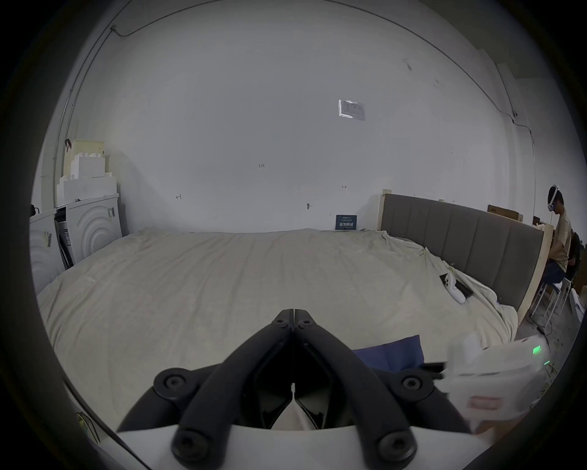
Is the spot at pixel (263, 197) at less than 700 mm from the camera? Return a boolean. False
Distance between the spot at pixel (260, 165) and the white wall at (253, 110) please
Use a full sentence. The actual distance between the spot at pixel (260, 165) and the white wall at (253, 110) is close to 421 mm.
